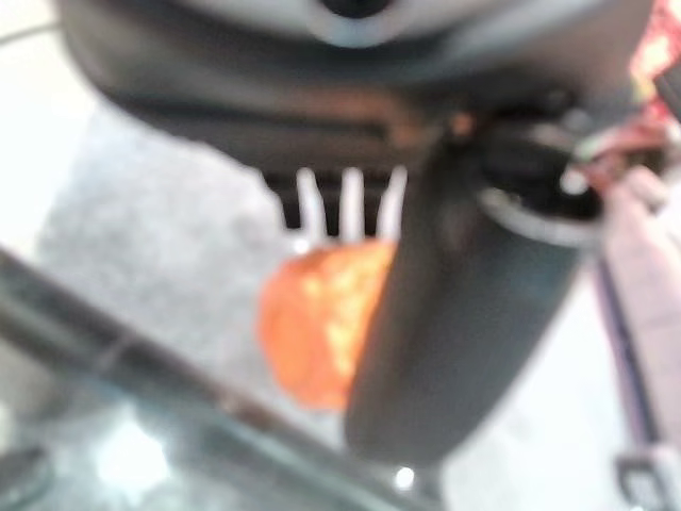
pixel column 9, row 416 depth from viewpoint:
14 cm
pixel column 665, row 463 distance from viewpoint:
32 cm
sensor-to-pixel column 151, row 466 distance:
16 cm
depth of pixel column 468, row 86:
4 cm
